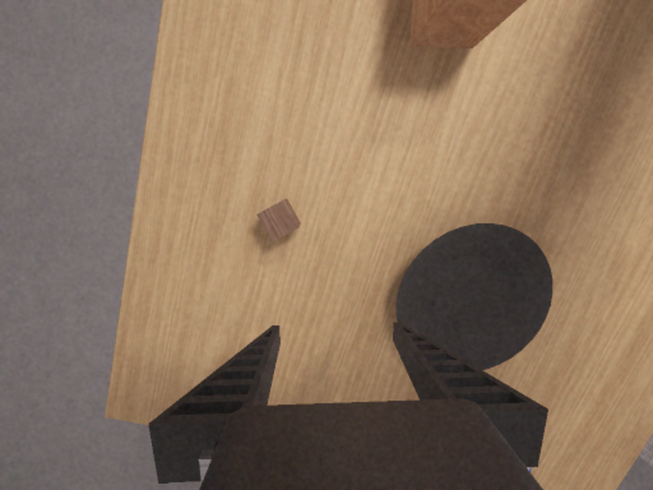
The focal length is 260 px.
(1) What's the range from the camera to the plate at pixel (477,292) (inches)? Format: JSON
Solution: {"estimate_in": 9.5}
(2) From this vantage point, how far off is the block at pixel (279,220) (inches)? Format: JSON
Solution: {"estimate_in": 7.8}
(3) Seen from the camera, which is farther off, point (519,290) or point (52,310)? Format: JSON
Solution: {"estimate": "point (52,310)"}
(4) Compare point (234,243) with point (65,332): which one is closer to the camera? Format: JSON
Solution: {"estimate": "point (234,243)"}
